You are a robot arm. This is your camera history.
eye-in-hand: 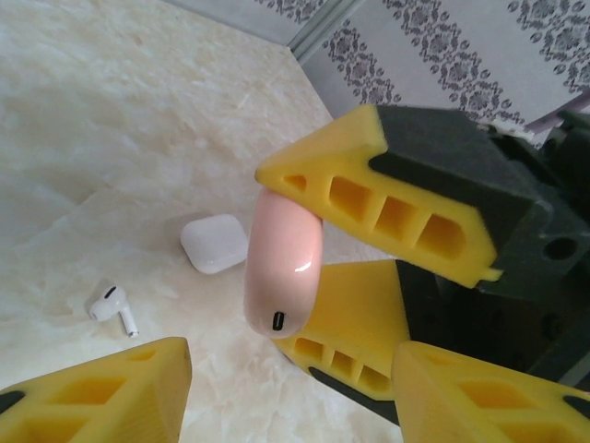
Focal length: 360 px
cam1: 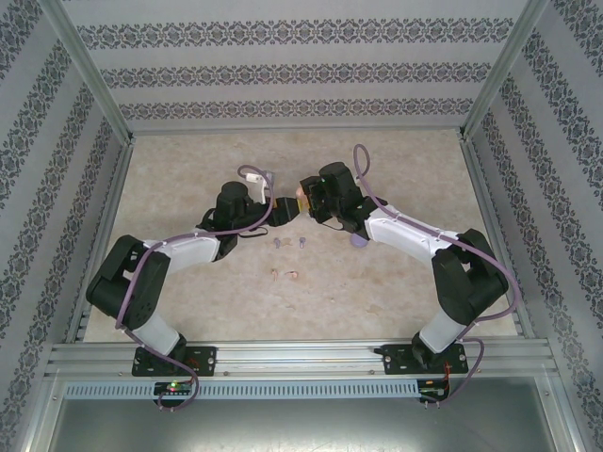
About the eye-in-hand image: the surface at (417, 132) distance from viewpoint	3.6 inches
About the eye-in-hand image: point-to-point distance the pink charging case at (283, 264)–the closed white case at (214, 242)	7.8 inches
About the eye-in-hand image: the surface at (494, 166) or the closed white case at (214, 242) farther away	the closed white case at (214, 242)
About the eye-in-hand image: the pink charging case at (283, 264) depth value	3.7 inches
